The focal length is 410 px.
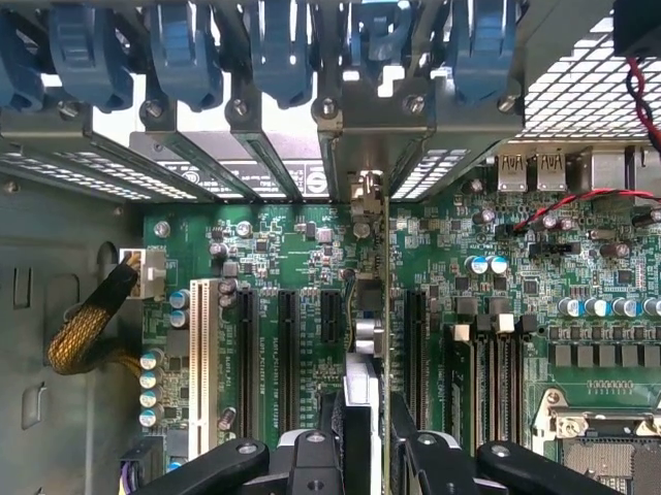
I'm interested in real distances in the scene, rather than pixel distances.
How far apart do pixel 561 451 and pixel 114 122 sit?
0.231 meters

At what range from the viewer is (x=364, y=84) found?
0.306ft

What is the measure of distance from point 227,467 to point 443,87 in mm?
99

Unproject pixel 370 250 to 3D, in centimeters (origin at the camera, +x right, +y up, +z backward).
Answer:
(2.0, 0.1, -20.3)

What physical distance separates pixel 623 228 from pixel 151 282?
0.230 metres

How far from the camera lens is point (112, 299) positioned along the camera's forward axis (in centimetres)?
14.6

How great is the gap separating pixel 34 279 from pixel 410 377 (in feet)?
0.536

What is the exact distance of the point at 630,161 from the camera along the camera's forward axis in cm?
17.2

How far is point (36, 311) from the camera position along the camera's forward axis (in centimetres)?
14.6

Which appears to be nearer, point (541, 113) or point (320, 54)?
point (320, 54)

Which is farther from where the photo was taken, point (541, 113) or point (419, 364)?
point (419, 364)

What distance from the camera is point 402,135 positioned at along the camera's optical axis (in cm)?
9.8

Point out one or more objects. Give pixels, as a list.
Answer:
- gpu [364, 339]
- braided cable [88, 325]

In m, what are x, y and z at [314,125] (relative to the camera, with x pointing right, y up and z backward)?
(-0.004, 0.030, -0.095)

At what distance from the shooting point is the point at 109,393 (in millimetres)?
188

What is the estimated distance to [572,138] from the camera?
16.5cm

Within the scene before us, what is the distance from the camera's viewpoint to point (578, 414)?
0.191 m

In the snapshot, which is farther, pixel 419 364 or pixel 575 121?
pixel 419 364
